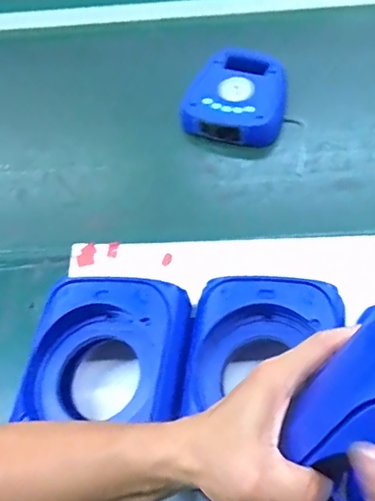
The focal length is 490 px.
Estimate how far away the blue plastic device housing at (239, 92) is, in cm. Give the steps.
Edges: (182, 100), (286, 99)
Actual span ≈ 17.1 cm
Apparent span = √((286 − 182)² + (100 − 99)²) = 104 px
Depth = focal length × actual span ÷ apparent span = 490 × 17.1 ÷ 104 = 80.6 cm
